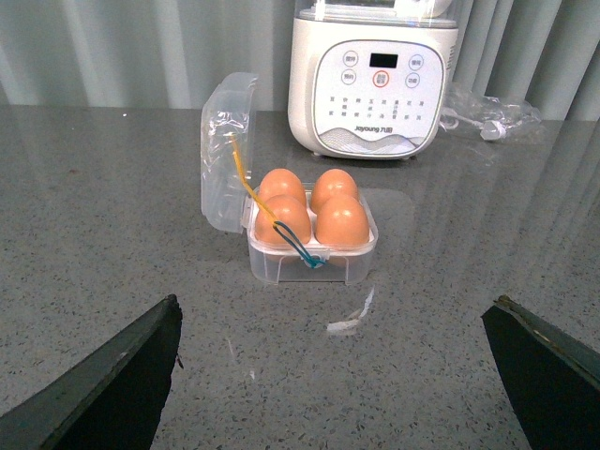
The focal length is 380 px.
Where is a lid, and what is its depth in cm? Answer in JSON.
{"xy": [228, 117], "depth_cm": 22.5}
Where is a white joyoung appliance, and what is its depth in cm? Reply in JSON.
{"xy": [369, 70], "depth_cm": 42.2}
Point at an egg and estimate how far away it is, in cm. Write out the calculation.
Position in the image: (336, 182)
Endpoints: (311, 196), (355, 181)
Size in pixels = sqrt((355 - 311)^2 + (196 - 181)^2) = 46 px
Real size ≈ 3.9 cm
Depth = focal length * real size / size in pixels = 380 * 3.9 / 46 = 32.2 cm
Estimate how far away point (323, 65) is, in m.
0.423
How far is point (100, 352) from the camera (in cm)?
7.6
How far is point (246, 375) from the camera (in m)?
0.221
